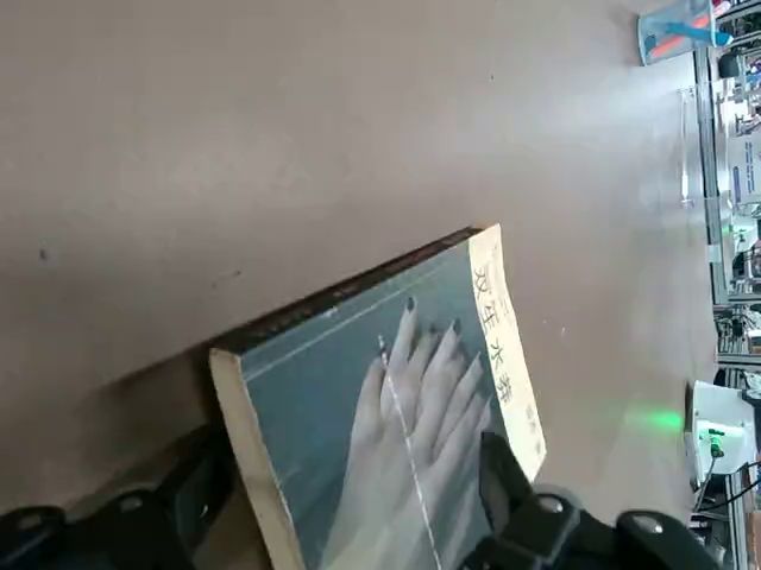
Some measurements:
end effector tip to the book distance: 0.017 m
